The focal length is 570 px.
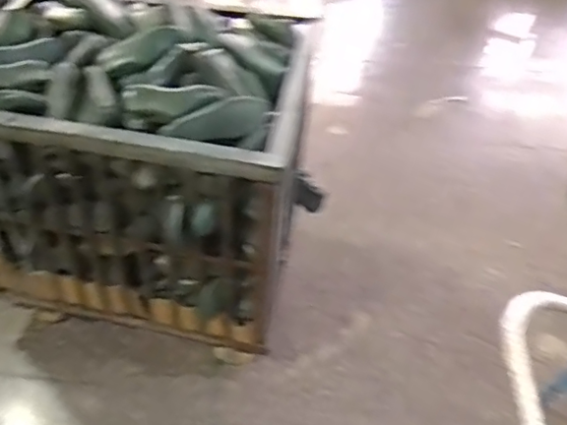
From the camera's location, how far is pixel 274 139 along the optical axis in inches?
42.55

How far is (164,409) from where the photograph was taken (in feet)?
5.051

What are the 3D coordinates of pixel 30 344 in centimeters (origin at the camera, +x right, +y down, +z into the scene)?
(-74.6, 39.0, 162.8)

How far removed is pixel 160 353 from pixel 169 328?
225mm

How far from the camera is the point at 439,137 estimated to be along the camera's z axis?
8.860 ft

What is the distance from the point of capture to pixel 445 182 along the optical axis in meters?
2.334

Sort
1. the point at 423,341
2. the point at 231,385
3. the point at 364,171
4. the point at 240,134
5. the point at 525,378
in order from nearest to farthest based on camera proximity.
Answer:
the point at 525,378 → the point at 240,134 → the point at 231,385 → the point at 423,341 → the point at 364,171

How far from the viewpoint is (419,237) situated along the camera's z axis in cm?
182.1

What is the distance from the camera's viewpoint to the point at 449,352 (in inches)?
68.69

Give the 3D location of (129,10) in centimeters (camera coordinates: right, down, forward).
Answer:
(-36.9, -48.5, 133.3)

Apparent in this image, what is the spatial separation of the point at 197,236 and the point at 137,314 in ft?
1.370

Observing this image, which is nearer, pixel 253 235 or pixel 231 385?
pixel 253 235

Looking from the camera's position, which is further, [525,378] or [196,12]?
[196,12]

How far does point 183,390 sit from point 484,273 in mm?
935

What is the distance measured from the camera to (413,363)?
1774mm

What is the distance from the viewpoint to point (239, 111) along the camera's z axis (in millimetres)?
1082

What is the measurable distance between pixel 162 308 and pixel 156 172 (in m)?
0.466

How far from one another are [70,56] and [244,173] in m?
0.465

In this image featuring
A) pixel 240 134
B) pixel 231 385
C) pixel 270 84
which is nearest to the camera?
pixel 240 134

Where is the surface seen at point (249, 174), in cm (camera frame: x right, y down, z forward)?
(-6.6, -7.2, 108.0)

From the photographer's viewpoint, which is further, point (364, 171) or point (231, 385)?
point (364, 171)

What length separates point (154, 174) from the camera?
1.089 metres

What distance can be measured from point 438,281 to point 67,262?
3.571 feet
